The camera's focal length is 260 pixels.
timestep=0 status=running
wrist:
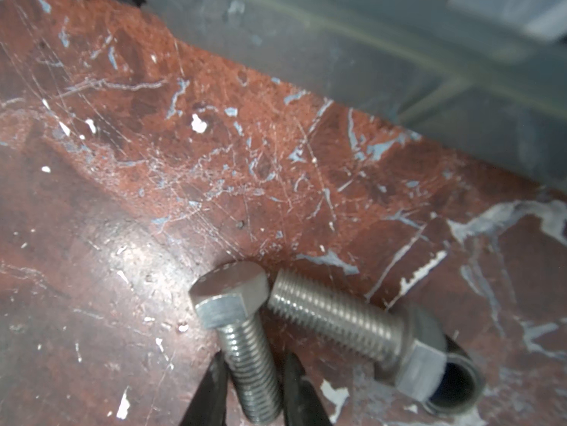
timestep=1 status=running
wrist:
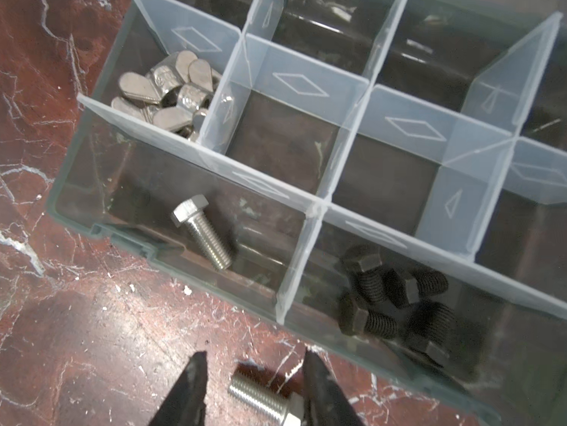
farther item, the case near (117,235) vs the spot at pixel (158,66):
the spot at pixel (158,66)
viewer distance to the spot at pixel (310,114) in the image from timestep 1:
0.191 meters
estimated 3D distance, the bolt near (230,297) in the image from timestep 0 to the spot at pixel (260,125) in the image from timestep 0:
0.055 meters
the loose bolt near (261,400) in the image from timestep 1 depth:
0.166 meters
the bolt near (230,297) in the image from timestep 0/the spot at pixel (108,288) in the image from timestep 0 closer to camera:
the bolt near (230,297) in the image from timestep 0
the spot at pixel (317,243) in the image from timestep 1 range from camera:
0.187 meters
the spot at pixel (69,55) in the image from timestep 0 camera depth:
0.088 meters
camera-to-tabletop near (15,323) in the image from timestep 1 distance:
0.171 meters
